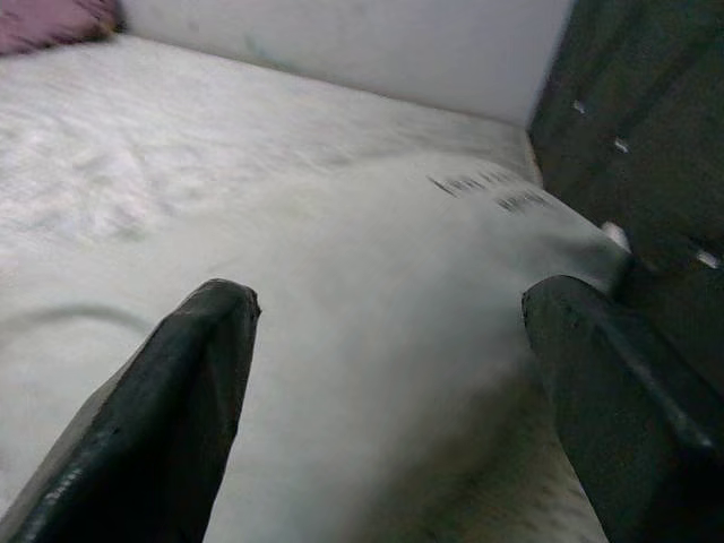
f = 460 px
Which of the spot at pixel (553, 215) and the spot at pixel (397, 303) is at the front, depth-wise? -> The spot at pixel (397, 303)
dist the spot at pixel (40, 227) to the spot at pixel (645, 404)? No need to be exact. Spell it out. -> Six hundred sixty-nine millimetres
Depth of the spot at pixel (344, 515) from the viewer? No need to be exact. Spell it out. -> Two hundred nine millimetres
